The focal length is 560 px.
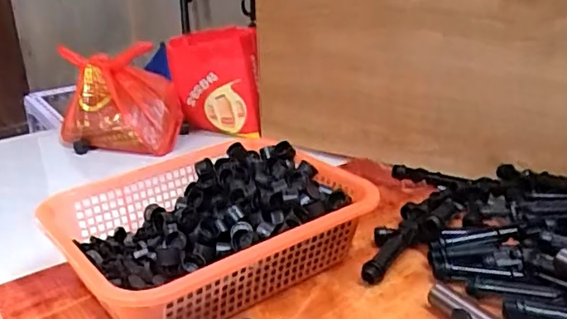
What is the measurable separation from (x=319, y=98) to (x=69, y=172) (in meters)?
0.496

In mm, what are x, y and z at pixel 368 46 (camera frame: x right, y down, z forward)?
(135, -180, 931)

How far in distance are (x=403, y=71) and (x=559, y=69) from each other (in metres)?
0.226

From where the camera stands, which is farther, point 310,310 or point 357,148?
point 357,148

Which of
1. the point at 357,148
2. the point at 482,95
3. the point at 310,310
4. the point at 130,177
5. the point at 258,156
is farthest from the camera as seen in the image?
the point at 357,148

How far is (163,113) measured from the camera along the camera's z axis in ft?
3.357

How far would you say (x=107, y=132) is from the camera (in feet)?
3.337

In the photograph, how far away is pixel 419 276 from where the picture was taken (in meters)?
0.662

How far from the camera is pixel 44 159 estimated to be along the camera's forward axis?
1068 mm

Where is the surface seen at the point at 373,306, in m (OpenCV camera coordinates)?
(0.095, 0.158, 0.607)

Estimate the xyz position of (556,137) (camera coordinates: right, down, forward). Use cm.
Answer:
(37.3, -2.8, 81.3)

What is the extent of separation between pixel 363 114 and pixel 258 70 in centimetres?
22.9

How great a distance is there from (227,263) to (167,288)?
0.065m

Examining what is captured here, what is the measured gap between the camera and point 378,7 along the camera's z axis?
0.913m

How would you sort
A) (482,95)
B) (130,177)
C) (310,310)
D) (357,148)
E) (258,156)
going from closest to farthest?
(310,310)
(130,177)
(258,156)
(482,95)
(357,148)

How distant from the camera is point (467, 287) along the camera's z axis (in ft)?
2.052

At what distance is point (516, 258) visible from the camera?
2.183 ft

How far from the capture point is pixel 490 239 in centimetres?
69.7

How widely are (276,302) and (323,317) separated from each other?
55mm

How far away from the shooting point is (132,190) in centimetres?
68.8

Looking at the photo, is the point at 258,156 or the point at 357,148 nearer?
the point at 258,156

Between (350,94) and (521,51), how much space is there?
26.6cm

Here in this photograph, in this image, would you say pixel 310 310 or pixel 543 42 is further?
pixel 543 42
